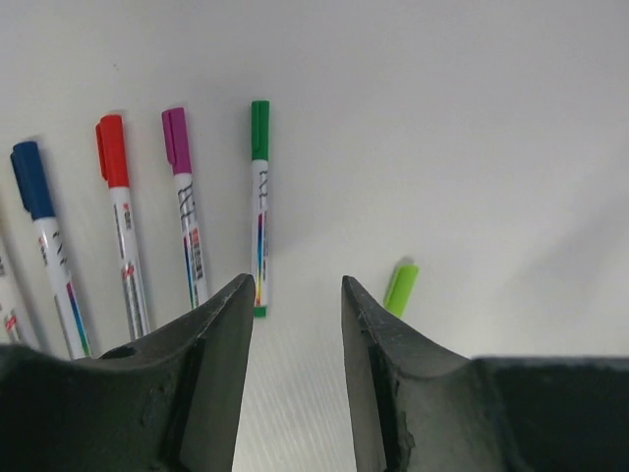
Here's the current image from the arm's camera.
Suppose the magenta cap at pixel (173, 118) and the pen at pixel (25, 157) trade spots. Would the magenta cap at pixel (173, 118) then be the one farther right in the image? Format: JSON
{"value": "no"}
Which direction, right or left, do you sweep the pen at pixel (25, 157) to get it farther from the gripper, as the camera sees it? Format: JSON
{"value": "left"}
